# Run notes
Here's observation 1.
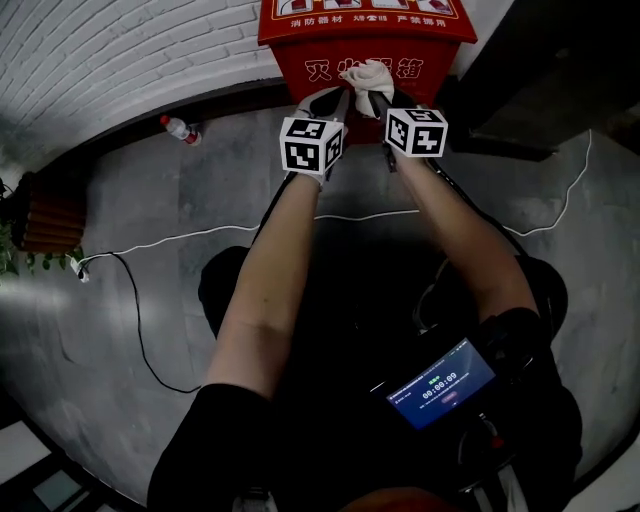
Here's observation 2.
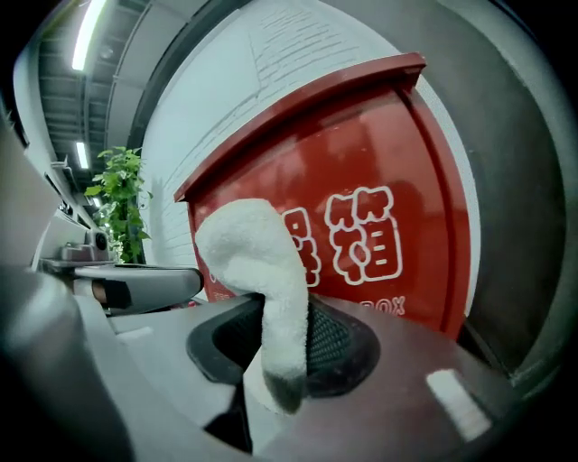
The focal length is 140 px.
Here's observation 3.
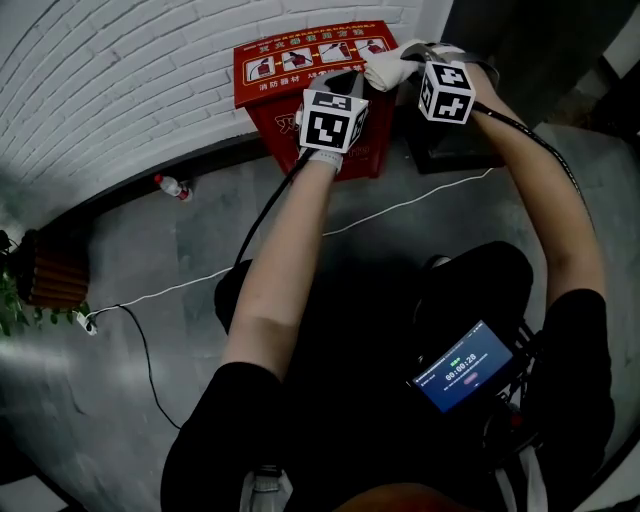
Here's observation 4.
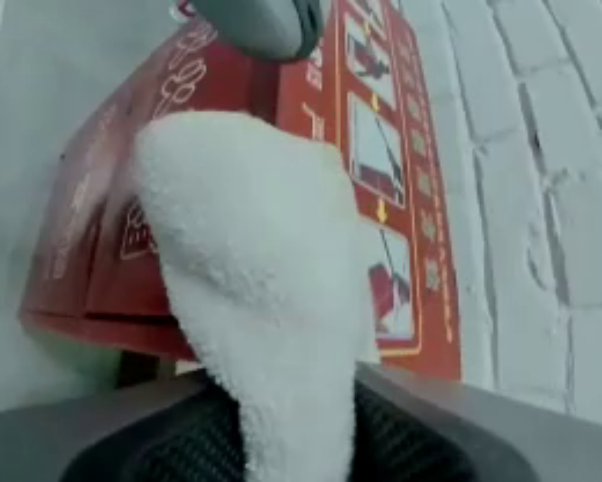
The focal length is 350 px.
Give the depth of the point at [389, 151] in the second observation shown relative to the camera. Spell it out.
eight centimetres
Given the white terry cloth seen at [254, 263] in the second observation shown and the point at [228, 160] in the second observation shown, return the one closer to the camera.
the white terry cloth seen at [254, 263] in the second observation shown
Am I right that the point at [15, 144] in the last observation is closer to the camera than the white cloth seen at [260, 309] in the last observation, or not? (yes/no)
no
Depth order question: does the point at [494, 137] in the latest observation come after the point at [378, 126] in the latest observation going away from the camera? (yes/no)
yes
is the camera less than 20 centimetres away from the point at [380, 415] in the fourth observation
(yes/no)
yes
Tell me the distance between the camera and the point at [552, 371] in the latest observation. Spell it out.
twenty-four centimetres
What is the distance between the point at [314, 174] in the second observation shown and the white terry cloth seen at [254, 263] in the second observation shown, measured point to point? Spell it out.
eight centimetres
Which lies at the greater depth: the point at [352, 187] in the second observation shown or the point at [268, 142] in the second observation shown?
the point at [268, 142] in the second observation shown
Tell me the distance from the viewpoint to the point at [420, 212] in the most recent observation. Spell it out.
twenty-three centimetres
